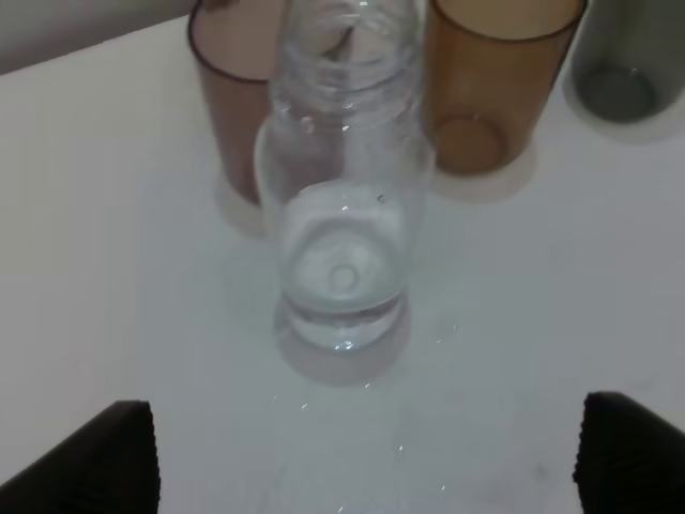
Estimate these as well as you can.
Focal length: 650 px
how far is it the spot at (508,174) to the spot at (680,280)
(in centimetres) approx. 9.2 cm
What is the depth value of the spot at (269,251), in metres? approx. 0.305 m
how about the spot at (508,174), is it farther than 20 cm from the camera yes
